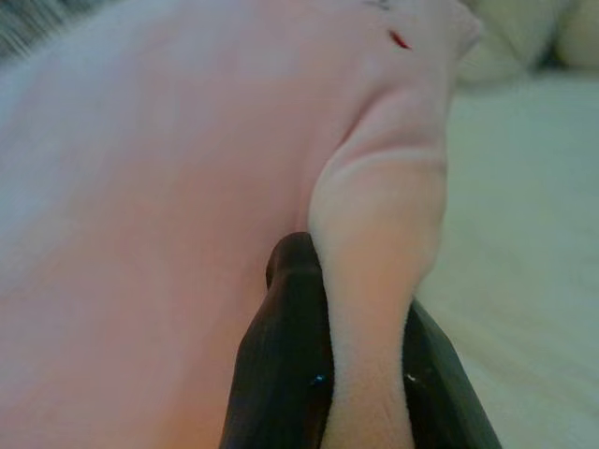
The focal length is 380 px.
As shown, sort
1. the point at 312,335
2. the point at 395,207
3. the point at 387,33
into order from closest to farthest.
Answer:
the point at 312,335 < the point at 395,207 < the point at 387,33

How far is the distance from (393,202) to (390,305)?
2.6 cm

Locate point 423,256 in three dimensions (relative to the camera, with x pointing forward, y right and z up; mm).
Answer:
(75, 25, -7)

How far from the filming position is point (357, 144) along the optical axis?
101 mm

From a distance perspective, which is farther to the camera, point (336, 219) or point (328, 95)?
point (328, 95)

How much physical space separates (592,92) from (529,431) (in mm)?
846

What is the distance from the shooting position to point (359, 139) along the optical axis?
0.103 m

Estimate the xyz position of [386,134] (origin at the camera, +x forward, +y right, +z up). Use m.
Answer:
(0.103, 0.024, 0.024)

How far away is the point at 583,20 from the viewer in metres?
0.813

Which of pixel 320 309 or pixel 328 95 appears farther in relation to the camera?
pixel 328 95

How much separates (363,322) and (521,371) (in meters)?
0.286

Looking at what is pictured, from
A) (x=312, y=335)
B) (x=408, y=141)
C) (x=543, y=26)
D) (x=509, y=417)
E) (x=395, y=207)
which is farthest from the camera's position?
(x=543, y=26)

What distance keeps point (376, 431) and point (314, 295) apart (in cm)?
2.3

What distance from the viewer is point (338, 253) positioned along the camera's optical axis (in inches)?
2.82

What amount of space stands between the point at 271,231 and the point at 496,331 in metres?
0.286

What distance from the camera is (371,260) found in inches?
2.68

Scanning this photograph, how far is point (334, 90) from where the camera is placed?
117 millimetres

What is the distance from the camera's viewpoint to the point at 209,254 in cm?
9.9

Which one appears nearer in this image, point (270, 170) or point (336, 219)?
point (336, 219)

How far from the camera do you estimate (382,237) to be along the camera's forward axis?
0.072 meters

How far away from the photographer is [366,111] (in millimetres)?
111

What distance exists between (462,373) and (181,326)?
0.062m

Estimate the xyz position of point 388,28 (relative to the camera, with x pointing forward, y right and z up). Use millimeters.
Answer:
(137, 33, 71)
